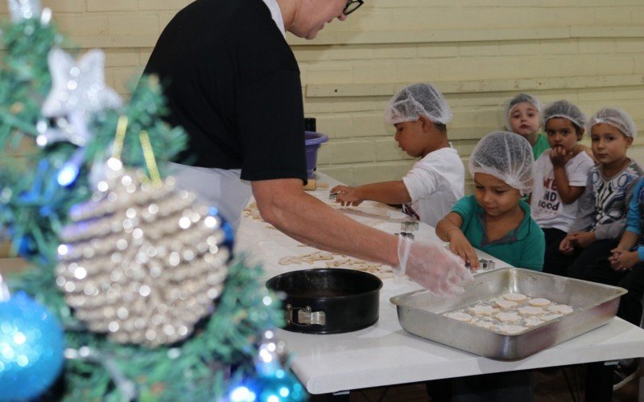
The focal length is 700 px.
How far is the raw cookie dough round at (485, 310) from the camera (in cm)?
196.6
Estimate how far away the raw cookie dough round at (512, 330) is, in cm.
180.5
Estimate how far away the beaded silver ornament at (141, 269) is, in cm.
55.2
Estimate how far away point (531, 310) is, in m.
1.950
